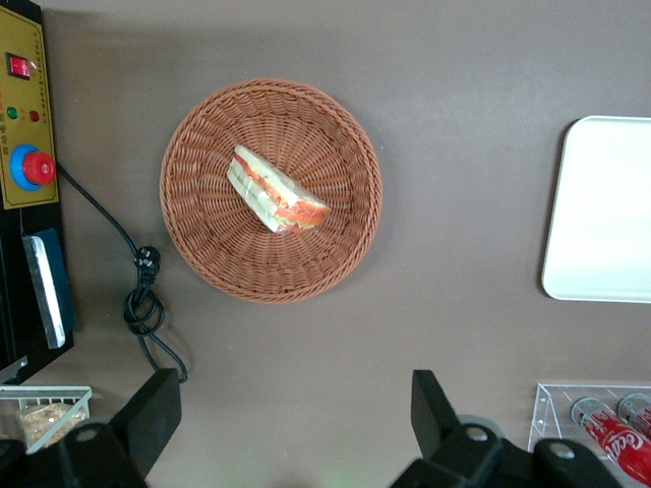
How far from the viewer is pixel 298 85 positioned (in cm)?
48.5

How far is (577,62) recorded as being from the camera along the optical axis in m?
0.53

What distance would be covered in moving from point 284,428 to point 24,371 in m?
0.38

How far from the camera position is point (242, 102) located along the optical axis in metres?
0.51

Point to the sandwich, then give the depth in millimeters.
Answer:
[275,191], 460 millimeters

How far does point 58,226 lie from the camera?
574mm

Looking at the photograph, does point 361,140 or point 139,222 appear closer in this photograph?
point 361,140

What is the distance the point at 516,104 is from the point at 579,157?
0.12 meters

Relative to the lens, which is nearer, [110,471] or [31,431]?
[110,471]

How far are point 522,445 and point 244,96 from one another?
0.70m

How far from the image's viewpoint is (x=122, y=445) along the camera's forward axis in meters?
0.10

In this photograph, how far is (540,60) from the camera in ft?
1.73

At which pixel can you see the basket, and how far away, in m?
(203, 234), 0.561 m

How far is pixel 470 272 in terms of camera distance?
59.5 cm

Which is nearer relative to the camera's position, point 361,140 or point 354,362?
point 361,140

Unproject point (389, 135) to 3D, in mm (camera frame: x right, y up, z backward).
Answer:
(85, 159, -552)

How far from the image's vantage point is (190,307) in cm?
61.3

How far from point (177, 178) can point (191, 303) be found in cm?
19.9

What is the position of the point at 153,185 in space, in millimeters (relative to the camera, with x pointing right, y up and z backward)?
(-255, 93, -571)
